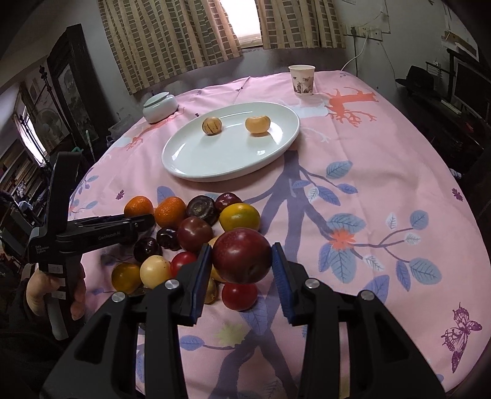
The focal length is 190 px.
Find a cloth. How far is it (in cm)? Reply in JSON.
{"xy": [368, 184], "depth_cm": 20.3}
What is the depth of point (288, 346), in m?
0.115
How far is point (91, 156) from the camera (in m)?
1.382
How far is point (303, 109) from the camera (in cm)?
37.6
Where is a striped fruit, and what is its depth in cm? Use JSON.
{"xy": [212, 125], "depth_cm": 36.0}
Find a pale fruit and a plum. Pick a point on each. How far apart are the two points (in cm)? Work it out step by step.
Pale fruit: at (257, 124), depth ~ 31.0 cm
Plum: at (241, 255), depth ~ 10.5 cm
Difference across the image ~ 16.6 cm
Depth difference = 31.0 - 10.5 = 20.5 cm
Total distance = sqrt(difference across the image**2 + depth difference**2) = sqrt(16.6**2 + 20.5**2) = 26.4 cm
